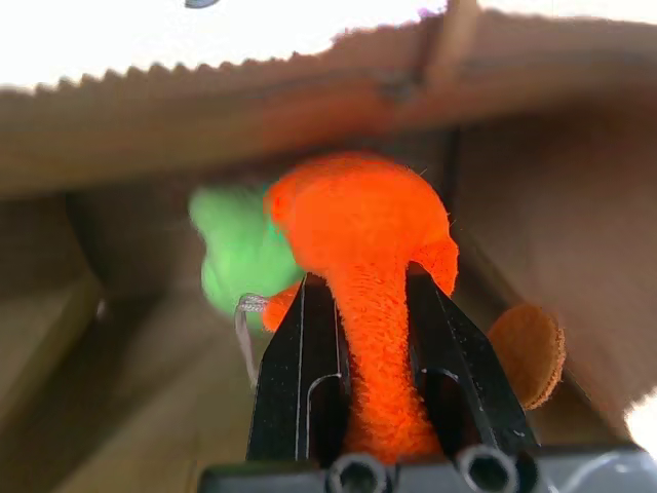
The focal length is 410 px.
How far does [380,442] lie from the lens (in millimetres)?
60

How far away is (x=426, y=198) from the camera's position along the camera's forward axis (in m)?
0.09

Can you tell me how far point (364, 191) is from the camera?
8.7 cm

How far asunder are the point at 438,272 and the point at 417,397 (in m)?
0.04

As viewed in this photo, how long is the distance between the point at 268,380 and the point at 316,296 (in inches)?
0.73

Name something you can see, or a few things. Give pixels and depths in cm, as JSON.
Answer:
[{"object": "orange plush toy", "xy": [358, 231], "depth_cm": 8.2}]

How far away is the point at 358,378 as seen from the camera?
6.5 centimetres

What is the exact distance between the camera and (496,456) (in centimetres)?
5.2

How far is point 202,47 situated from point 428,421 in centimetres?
8.6

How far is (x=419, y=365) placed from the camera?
2.47 inches

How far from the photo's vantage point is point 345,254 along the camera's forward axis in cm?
8.0

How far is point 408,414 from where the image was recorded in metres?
0.06

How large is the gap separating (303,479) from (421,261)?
0.175ft

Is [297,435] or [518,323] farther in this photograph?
[518,323]

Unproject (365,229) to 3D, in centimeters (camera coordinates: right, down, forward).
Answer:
(0.9, -0.4, 8.2)

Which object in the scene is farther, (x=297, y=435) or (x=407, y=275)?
(x=407, y=275)

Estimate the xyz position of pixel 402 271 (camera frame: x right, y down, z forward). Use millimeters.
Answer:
(16, 5, 79)
